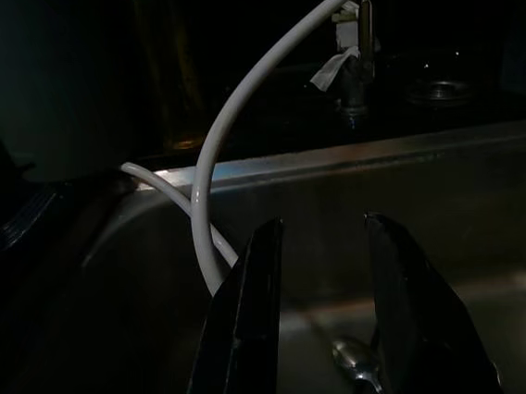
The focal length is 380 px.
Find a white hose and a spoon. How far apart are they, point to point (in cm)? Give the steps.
White hose: pixel (198, 191), depth: about 22.5 cm
Spoon: pixel (355, 358), depth: about 38.9 cm
Offset in the image plane: about 21.9 cm
Depth offset = 38.9 - 22.5 = 16.4 cm
Total distance = sqrt(offset in the image plane^2 + depth offset^2) = sqrt(21.9^2 + 16.4^2) = 27.4 cm
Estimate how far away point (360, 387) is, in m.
0.36
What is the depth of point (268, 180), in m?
0.37
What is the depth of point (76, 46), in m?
0.30
